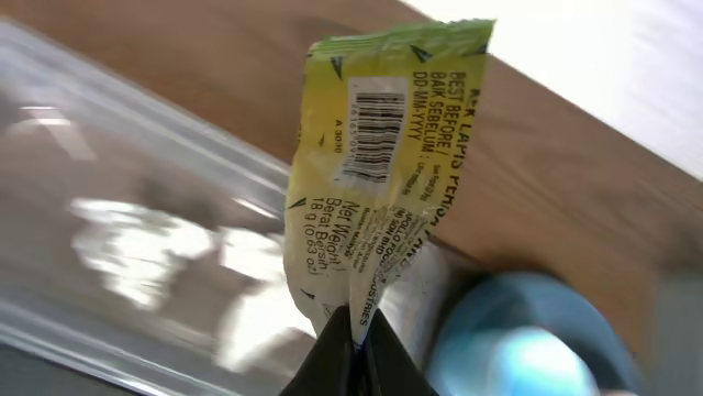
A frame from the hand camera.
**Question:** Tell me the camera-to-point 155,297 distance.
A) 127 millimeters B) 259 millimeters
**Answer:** B) 259 millimeters

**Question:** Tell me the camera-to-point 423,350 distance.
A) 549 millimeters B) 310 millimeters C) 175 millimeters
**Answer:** B) 310 millimeters

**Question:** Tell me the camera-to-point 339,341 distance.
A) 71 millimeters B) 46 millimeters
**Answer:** A) 71 millimeters

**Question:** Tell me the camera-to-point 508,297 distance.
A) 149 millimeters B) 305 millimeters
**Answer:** B) 305 millimeters

